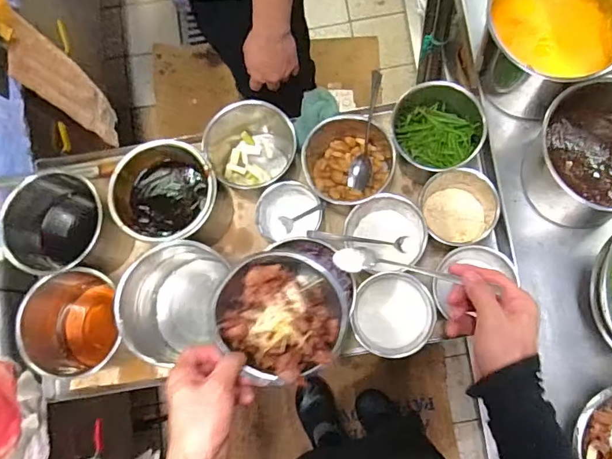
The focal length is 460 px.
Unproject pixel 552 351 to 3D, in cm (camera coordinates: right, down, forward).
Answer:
(34.3, 17.0, 59.1)

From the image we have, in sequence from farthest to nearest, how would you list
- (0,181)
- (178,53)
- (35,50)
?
1. (178,53)
2. (35,50)
3. (0,181)

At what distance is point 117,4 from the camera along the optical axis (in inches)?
71.01

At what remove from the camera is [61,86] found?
1.07 meters

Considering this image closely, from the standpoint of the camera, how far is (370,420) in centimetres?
137.0

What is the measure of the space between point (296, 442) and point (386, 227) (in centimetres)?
91.4

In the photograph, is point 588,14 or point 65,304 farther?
point 65,304

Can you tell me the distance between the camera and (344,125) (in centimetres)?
77.1

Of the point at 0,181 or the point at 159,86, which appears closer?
the point at 0,181

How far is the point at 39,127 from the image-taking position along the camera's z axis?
1.02 metres

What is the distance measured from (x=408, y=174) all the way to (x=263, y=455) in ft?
3.40

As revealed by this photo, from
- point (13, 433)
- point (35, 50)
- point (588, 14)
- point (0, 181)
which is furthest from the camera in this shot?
point (35, 50)

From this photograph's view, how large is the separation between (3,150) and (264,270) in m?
0.57

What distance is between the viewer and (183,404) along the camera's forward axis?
478mm

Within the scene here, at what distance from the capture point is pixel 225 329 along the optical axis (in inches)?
23.11

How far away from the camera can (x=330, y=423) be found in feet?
4.43

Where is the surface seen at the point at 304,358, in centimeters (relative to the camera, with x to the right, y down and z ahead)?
(0.0, 16.1, 56.6)

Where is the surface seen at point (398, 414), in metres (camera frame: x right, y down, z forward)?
(0.291, 0.576, 1.370)

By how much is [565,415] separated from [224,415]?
0.43m

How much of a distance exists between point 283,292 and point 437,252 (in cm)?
27.9

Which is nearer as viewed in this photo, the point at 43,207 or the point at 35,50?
the point at 43,207

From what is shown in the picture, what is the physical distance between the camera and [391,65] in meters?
1.65

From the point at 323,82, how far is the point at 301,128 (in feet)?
3.27
